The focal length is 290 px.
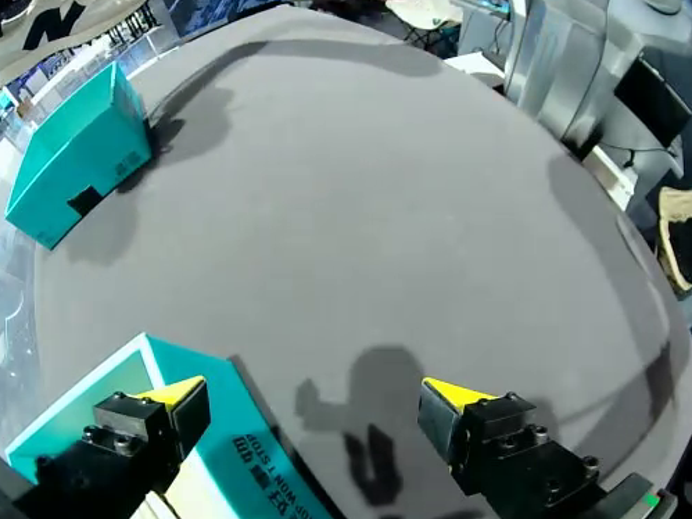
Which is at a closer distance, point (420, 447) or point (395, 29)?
point (420, 447)

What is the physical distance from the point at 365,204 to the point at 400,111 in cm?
19.8

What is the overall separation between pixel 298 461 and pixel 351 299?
0.571 ft

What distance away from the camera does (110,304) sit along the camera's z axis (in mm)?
308

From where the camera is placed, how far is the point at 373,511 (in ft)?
0.670

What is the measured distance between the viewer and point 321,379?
0.266 meters

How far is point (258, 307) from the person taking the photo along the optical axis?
0.300m

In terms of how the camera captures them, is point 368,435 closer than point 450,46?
Yes

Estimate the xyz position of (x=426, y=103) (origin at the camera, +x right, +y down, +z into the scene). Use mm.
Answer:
(138, -263, 432)

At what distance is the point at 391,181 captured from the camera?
0.361 m

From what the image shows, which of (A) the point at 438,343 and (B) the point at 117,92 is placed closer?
(A) the point at 438,343

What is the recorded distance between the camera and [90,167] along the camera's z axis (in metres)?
0.336

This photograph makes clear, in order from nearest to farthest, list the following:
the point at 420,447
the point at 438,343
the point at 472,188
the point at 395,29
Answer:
the point at 420,447 < the point at 438,343 < the point at 472,188 < the point at 395,29

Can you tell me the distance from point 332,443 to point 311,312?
0.134 m

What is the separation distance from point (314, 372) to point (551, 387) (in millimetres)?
263

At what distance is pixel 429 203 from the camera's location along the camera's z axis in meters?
0.345

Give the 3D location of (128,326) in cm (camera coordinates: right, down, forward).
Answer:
(-27.8, 8.2, 29.4)

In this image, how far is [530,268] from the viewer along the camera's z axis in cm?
30.3

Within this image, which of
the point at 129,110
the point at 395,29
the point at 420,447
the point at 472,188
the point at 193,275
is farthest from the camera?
the point at 395,29

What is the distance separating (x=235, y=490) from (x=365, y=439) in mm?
149

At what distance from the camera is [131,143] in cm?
37.1

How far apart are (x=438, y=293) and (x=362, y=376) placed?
11.6 cm

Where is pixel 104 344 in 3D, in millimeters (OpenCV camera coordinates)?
(-323, 110, 283)
